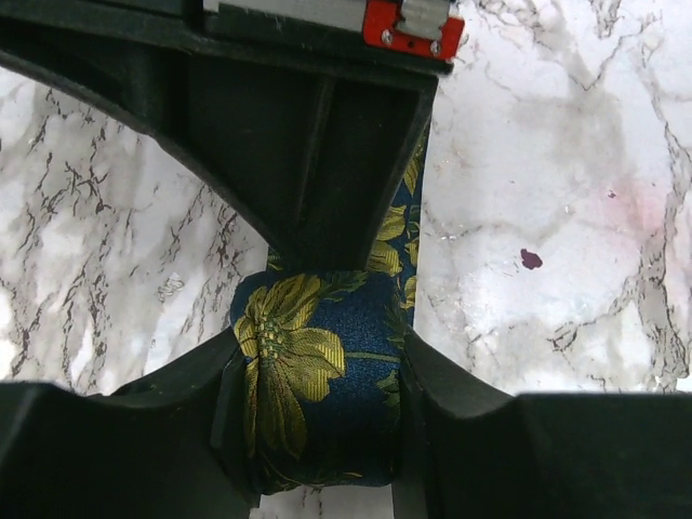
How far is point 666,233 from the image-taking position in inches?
7.08

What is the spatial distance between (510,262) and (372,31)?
11.8cm

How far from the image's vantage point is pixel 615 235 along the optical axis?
0.18m

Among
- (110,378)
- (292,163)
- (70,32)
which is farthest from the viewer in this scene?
(110,378)

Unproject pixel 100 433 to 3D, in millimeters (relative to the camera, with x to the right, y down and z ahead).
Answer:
(-19, 13, 33)

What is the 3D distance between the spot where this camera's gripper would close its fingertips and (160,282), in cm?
6.6

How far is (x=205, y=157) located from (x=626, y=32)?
0.21 m

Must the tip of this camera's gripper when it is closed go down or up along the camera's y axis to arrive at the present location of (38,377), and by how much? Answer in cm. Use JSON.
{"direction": "down", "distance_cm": 2.1}

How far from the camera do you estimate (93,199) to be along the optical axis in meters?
0.16

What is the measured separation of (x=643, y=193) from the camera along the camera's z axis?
184 mm

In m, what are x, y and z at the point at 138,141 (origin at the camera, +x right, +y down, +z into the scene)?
(-0.085, -0.050, 0.171)

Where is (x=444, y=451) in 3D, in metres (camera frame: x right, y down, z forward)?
(0.007, 0.014, 0.032)

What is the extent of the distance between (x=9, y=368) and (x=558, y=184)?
22.4 centimetres

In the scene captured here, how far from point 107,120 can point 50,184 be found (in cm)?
3.4

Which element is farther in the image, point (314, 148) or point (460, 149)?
point (460, 149)

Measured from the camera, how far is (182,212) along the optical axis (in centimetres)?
16.5

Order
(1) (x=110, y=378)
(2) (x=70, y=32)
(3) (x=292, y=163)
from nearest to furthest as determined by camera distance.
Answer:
(2) (x=70, y=32) < (3) (x=292, y=163) < (1) (x=110, y=378)

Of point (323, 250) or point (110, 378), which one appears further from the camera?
point (110, 378)

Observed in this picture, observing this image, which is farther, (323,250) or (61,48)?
(323,250)

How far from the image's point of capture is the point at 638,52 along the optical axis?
201 mm

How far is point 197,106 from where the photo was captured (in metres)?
0.10

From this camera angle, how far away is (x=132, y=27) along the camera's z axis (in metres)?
0.07

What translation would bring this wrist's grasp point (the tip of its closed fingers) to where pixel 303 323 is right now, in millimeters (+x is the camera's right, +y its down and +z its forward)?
(-5, -4, -41)

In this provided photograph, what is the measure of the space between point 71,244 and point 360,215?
4.53 inches

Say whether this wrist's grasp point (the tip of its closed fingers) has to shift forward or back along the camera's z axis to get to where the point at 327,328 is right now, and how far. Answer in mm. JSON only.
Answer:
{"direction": "back", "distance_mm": 43}

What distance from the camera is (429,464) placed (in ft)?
0.10

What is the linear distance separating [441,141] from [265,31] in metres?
0.12
